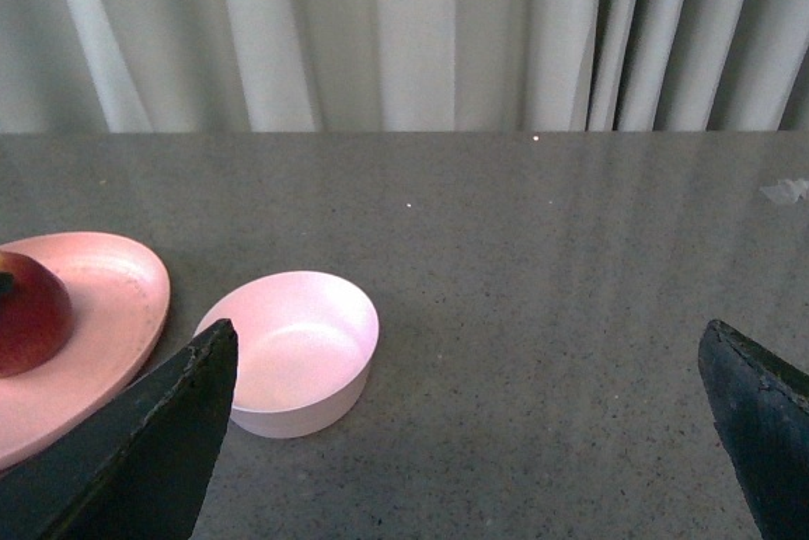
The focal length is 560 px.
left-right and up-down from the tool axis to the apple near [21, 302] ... 28cm to the left, 17cm down
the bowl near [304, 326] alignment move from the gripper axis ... 10cm to the left, 22cm down
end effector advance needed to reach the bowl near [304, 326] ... 24cm
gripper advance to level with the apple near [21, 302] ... 21cm
